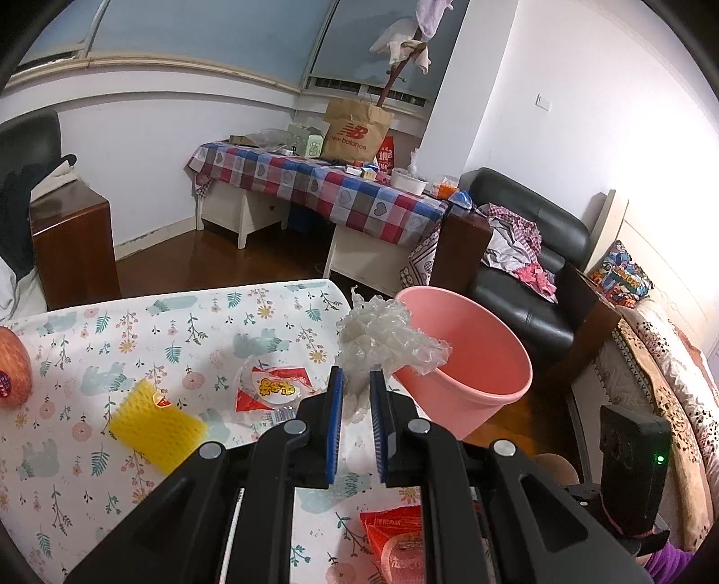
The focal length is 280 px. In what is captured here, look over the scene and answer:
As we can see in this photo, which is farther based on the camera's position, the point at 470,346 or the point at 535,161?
the point at 535,161

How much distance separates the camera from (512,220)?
3.837ft

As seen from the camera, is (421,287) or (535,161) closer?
(421,287)

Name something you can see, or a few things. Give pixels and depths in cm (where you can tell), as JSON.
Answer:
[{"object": "apple", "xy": [11, 368]}, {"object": "pink bin", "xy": [467, 359], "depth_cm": 45.2}, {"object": "crumpled clear plastic wrap", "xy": [382, 334]}, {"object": "red-and-white snack wrapper", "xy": [269, 388], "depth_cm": 19.6}, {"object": "yellow foam net", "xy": [155, 420]}]

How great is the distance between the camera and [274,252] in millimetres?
1457

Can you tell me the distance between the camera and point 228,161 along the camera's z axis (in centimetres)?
113.2

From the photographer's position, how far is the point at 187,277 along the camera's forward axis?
1082mm

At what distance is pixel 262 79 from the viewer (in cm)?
114.8

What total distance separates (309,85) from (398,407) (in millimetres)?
2249

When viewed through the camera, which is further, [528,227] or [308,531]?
[528,227]

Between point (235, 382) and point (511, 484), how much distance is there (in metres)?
0.247

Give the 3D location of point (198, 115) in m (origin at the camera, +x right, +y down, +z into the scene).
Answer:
(-0.823, -0.982, 1.006)

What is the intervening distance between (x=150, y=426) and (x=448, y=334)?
1.465ft

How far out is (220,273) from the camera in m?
1.176

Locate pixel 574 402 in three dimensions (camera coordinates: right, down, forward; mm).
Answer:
(1028, 461, 951)

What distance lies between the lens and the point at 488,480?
0.061 m

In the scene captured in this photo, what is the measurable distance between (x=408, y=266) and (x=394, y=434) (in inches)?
40.37

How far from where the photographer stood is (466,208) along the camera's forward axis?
1.176 m
